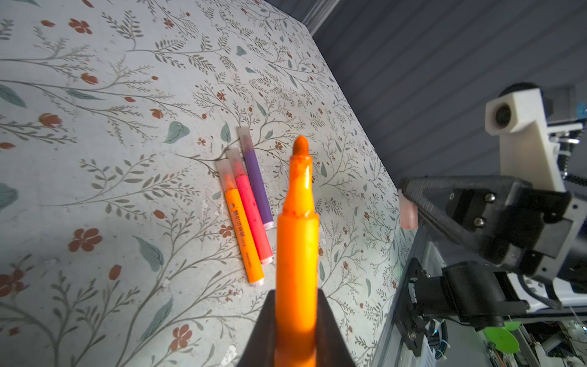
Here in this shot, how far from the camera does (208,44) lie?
319mm

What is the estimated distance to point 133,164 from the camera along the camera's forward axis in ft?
0.603

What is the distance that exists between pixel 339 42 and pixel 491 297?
729mm

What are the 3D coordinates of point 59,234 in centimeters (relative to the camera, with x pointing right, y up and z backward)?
(-15.8, -3.2, -13.8)

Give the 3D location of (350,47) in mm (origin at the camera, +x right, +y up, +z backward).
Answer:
(186, 416, -677)

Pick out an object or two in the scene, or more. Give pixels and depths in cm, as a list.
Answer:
- orange pen (297, 248): 6.7 cm

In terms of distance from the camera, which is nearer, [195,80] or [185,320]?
[185,320]

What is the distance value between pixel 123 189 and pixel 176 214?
44 mm

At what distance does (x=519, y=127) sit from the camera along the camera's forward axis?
0.175 metres

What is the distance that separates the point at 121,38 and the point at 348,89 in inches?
24.93

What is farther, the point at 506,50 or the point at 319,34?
the point at 319,34

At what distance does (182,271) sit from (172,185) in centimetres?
7.6

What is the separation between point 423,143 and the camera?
23.91 inches

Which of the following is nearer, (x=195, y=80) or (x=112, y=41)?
(x=112, y=41)

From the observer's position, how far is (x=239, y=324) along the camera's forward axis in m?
0.189

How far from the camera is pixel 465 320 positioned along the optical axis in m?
0.330

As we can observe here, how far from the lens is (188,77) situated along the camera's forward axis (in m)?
0.266

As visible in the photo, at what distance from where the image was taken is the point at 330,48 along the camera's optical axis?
72.0 centimetres
